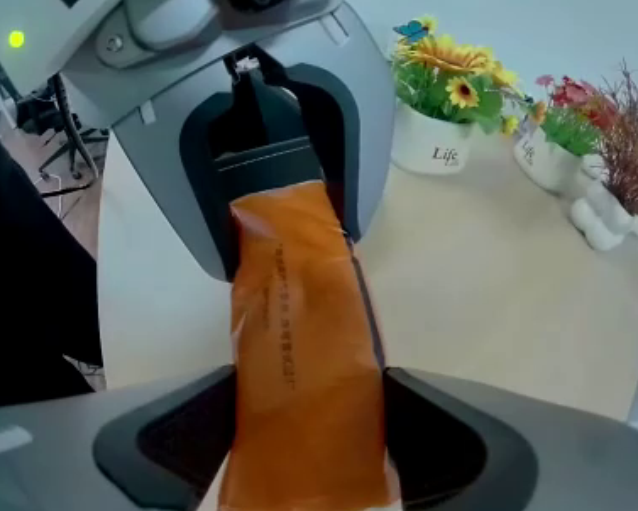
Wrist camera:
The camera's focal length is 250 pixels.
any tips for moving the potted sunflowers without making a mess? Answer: hold it by the white pot rather than by the flowers, and keep it upright.
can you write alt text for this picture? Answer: robot grippers hold an orange packet above a pale table with potted flowers in the background.
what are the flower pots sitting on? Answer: on the pale table
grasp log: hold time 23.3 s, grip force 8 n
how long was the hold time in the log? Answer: the hold time was 23.3 s.
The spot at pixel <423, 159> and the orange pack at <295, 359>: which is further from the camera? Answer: spot at pixel <423, 159>
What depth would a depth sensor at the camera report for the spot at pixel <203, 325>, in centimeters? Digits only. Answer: 18.7
